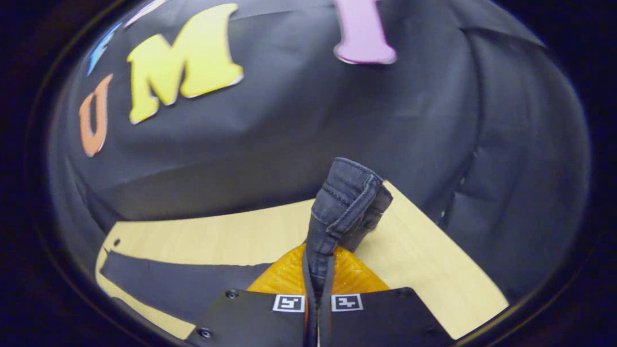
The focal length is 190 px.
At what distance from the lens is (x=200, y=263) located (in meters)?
0.338

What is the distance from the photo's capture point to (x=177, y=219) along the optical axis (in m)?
0.521

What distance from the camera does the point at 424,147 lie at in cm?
53.2

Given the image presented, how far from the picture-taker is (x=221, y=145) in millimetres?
423

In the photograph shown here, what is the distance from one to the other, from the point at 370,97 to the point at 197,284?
67.5 cm

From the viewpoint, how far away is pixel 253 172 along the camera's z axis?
48.5 cm

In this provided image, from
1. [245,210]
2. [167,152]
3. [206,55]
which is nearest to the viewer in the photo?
[206,55]

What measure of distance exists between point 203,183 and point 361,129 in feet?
1.613

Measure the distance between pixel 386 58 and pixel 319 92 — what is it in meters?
0.230

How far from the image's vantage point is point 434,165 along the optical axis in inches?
22.02

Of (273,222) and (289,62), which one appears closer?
(289,62)

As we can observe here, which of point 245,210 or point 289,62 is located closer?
point 289,62

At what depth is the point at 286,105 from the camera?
0.404 meters

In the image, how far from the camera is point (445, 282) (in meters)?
0.194

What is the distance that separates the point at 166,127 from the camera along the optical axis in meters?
0.368

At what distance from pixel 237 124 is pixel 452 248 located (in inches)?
22.83

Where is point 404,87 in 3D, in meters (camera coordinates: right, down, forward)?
(0.285, -0.292, 0.436)

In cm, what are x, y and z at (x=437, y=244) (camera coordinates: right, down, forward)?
(26.7, 17.2, 28.5)

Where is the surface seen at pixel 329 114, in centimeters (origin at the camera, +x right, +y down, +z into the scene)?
(5.4, -17.3, 44.2)

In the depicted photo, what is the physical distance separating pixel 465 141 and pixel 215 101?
0.856 m

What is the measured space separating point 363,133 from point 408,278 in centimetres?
43.1

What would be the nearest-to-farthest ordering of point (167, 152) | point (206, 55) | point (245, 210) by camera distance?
point (206, 55) → point (167, 152) → point (245, 210)
